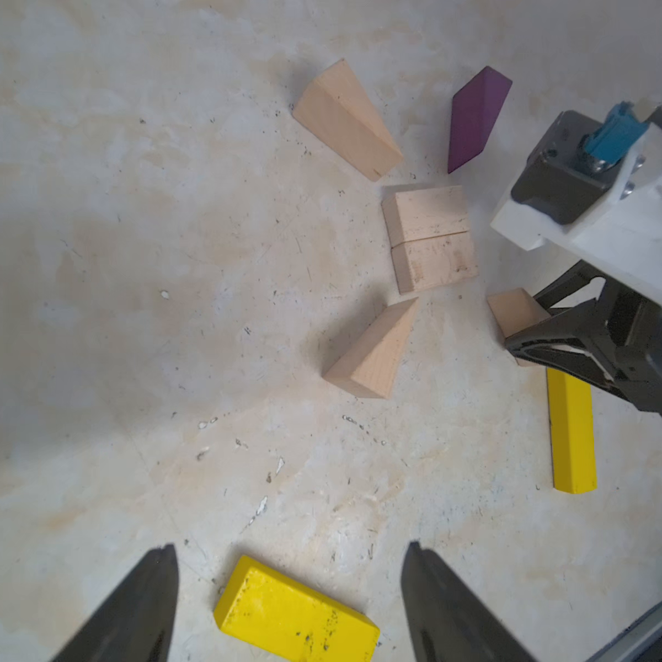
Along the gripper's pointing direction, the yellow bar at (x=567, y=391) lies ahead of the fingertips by 0.170 metres.
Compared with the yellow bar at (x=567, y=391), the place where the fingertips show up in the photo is lower.
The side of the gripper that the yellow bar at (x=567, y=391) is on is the right.
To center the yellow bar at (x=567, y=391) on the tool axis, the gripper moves 0.217 metres right and 0.066 metres down.
